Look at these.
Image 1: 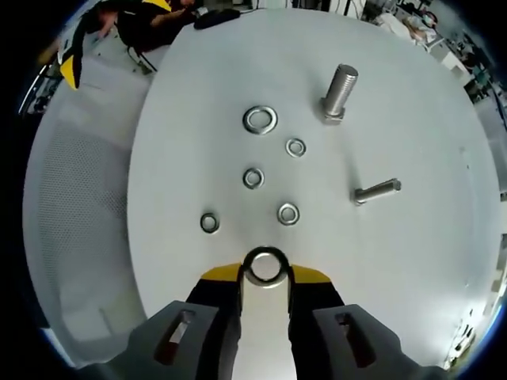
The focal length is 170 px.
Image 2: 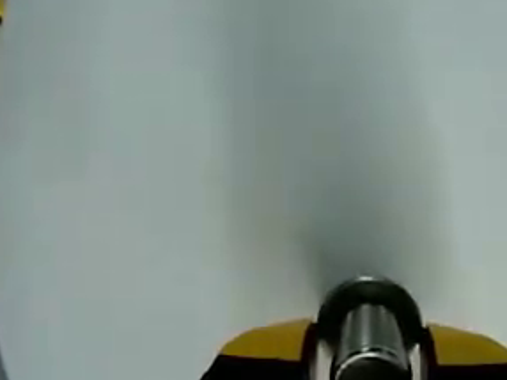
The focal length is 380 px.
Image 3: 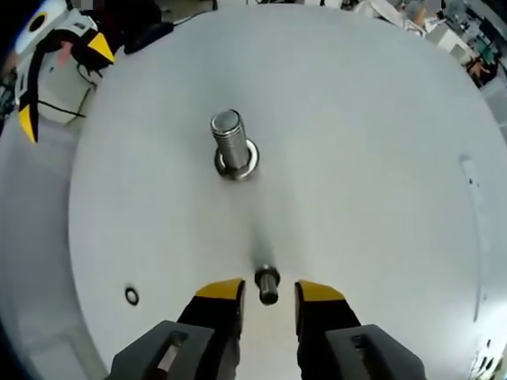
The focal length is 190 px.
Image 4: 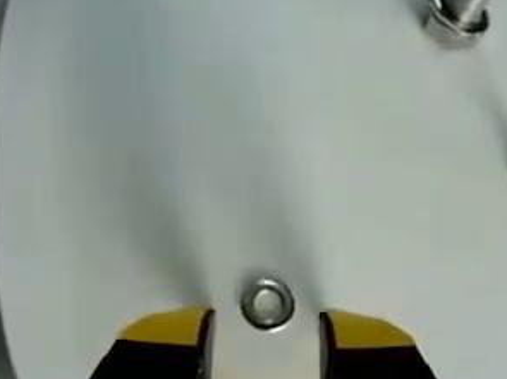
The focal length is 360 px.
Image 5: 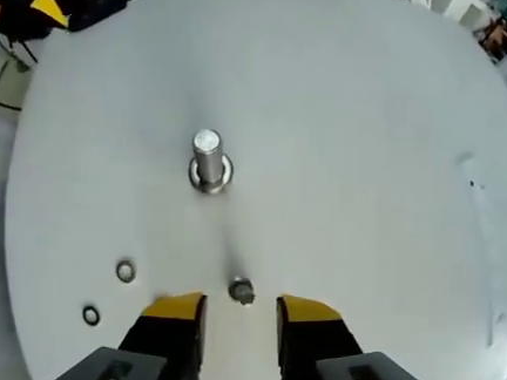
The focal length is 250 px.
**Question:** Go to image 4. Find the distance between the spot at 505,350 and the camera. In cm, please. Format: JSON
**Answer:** {"result_cm": 12.0}

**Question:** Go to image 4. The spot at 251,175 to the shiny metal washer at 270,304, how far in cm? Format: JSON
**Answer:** {"result_cm": 4.9}

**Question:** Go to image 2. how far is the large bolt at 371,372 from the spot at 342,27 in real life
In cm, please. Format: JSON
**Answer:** {"result_cm": 13.2}

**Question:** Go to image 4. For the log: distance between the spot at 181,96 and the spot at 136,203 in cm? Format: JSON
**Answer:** {"result_cm": 4.9}

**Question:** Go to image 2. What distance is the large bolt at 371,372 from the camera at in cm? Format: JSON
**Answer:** {"result_cm": 8.3}

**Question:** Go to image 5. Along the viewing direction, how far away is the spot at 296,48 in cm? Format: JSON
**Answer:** {"result_cm": 27.9}

